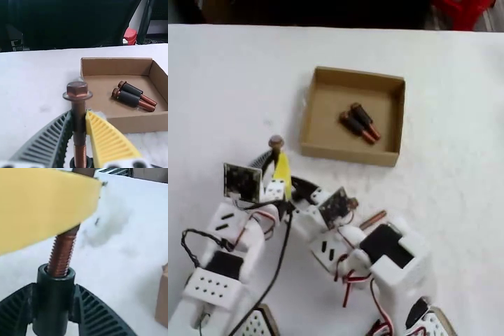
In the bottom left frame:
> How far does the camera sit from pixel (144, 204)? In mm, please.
around 365 millimeters
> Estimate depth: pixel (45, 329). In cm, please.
around 12.4 centimeters
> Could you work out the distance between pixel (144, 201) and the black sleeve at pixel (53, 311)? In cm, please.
around 28.8 centimeters
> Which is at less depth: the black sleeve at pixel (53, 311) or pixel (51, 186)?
pixel (51, 186)
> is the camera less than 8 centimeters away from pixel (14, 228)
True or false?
true
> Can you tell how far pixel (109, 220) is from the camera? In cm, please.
around 32.4 centimeters
